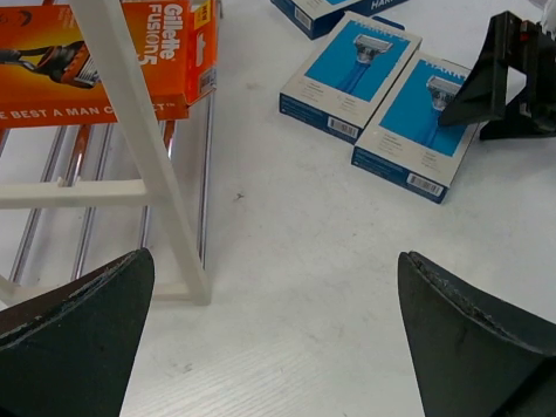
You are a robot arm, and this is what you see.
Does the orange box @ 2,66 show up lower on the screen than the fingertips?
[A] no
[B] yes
A
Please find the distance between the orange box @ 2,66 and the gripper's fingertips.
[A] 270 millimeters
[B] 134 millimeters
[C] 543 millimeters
A
